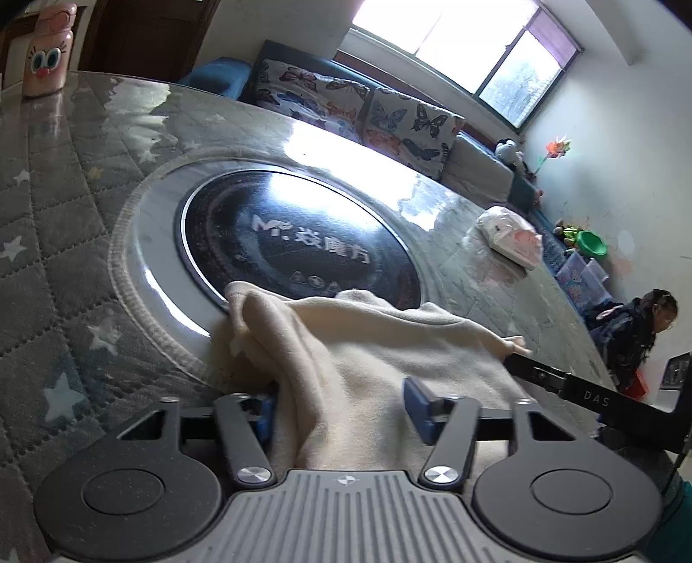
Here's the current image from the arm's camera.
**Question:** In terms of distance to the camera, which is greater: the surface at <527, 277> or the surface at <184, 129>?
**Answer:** the surface at <527, 277>

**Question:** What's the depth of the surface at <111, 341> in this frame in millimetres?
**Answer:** ~133 millimeters

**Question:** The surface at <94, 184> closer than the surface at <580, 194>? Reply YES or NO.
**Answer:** YES

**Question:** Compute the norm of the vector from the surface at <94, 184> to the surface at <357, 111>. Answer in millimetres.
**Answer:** ~1695 millimeters

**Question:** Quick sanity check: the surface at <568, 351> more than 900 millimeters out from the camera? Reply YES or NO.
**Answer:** NO

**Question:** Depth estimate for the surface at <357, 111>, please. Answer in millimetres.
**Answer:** ~1551 millimeters

